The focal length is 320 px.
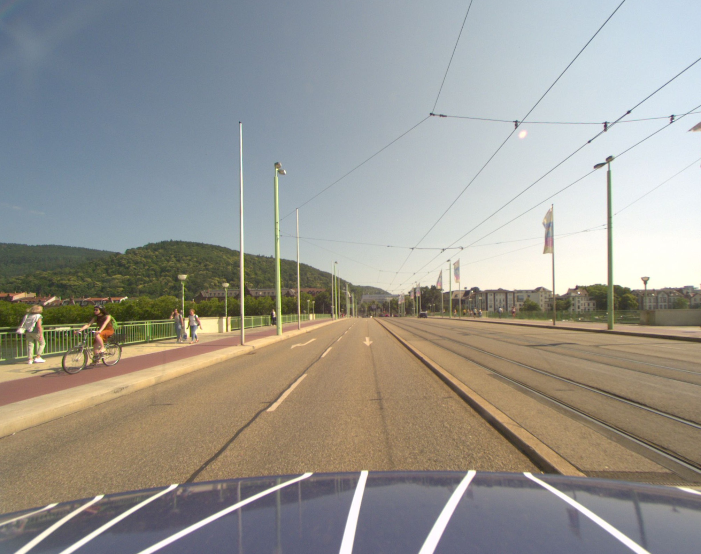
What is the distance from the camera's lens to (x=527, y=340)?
14241mm

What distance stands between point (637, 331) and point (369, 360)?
1823 centimetres

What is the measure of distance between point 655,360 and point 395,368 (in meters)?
8.14

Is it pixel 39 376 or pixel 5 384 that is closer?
pixel 5 384

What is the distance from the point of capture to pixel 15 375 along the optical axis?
27.3 ft

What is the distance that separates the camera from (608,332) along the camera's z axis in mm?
18366

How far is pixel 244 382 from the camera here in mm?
7826

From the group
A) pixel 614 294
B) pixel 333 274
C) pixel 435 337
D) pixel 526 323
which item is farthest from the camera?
pixel 333 274

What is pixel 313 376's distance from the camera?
8.21m

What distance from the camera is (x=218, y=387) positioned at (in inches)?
290

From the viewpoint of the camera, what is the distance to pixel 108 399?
602 centimetres

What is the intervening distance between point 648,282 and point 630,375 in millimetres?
21089

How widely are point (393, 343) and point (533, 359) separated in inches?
289

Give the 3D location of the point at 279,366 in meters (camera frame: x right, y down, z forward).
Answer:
(-2.27, 2.87, 10.02)

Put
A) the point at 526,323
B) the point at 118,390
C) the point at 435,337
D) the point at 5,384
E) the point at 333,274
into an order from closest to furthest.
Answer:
1. the point at 118,390
2. the point at 5,384
3. the point at 435,337
4. the point at 526,323
5. the point at 333,274

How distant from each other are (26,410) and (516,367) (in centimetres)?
1021

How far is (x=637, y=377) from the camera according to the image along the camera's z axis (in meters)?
6.60

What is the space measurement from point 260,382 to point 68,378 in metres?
4.46

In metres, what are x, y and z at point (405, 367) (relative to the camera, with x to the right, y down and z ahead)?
(1.61, 2.62, 8.95)

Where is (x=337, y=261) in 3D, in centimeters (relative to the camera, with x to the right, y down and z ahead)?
(-228, -262, 5873)

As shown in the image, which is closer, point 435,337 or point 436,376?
point 436,376

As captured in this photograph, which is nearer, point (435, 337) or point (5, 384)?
point (5, 384)

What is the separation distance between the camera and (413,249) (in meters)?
20.1
